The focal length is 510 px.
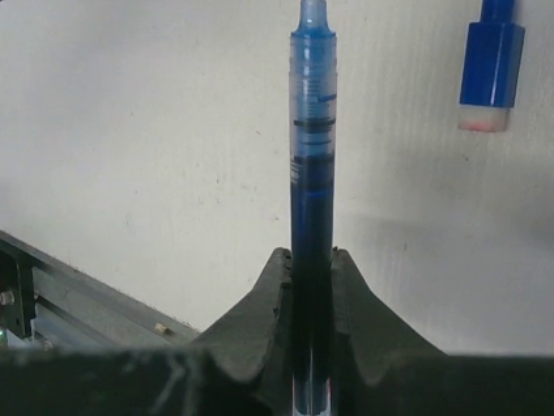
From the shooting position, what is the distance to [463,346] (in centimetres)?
16.5

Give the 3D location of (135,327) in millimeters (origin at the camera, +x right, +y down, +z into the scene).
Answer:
(-83, 71, 309)

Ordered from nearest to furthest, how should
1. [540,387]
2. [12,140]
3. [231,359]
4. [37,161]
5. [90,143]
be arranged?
[540,387] < [231,359] < [90,143] < [37,161] < [12,140]

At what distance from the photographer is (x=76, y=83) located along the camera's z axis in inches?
12.20

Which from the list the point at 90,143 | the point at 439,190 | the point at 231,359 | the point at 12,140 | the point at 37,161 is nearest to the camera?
the point at 231,359

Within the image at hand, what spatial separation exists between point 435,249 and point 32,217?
316 mm

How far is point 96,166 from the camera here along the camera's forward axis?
309 millimetres

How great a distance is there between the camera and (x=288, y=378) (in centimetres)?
10.5

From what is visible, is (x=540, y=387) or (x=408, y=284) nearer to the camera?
(x=540, y=387)

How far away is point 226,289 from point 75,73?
0.165 m

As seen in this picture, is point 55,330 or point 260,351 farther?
point 55,330

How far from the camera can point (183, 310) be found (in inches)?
10.65

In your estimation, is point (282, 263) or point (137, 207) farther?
point (137, 207)

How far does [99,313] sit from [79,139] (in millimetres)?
111

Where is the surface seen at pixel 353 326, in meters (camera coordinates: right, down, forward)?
(0.014, 0.021, 0.090)

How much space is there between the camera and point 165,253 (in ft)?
0.898

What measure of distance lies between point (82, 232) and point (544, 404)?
1.087 feet

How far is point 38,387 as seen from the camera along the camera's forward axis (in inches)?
1.34

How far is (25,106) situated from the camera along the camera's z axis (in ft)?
1.186

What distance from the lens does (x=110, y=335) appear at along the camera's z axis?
33.2 centimetres

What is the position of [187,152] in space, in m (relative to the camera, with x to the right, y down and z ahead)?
(-0.043, -0.027, 0.249)

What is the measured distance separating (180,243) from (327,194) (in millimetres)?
166

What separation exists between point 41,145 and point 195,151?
0.540ft
